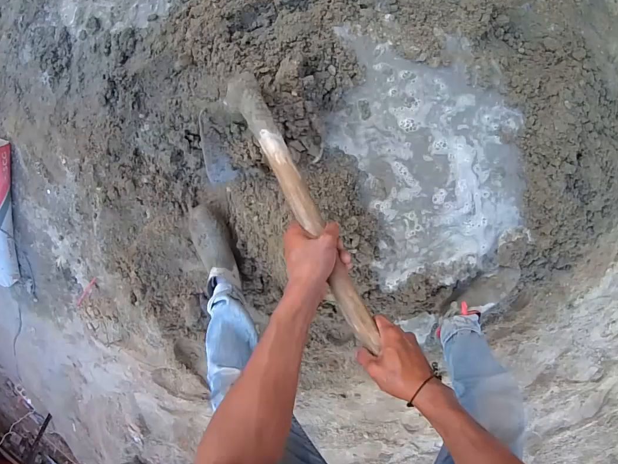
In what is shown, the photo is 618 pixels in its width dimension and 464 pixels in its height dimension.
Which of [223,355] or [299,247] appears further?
[223,355]

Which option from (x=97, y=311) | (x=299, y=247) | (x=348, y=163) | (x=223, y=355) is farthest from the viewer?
(x=97, y=311)

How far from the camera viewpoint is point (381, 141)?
2.567 feet

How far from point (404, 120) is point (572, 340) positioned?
3.490 feet

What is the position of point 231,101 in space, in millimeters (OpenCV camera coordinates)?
(-147, -239, 630)

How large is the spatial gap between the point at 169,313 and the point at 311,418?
66.7 centimetres

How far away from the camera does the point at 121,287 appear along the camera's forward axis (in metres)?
1.118

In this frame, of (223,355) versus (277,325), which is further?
(223,355)

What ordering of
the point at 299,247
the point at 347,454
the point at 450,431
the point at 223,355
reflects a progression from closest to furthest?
the point at 450,431
the point at 299,247
the point at 223,355
the point at 347,454

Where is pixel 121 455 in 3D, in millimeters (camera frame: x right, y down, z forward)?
(-940, 1063, 1334)

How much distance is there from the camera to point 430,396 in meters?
0.374

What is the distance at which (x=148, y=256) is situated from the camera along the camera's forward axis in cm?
105.6

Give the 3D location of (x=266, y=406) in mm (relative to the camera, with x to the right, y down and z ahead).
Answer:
(-51, 190, 365)

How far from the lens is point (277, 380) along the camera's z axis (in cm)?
38.8

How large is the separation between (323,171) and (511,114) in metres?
0.464

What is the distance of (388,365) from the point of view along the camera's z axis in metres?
0.414

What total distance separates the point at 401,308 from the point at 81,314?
1.211 meters

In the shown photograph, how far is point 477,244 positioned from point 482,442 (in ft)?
1.973

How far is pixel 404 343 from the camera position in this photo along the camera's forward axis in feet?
1.417

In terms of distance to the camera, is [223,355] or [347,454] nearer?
[223,355]

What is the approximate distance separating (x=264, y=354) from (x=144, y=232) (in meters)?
0.789

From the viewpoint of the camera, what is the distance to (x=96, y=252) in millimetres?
1103

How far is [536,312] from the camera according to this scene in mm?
976
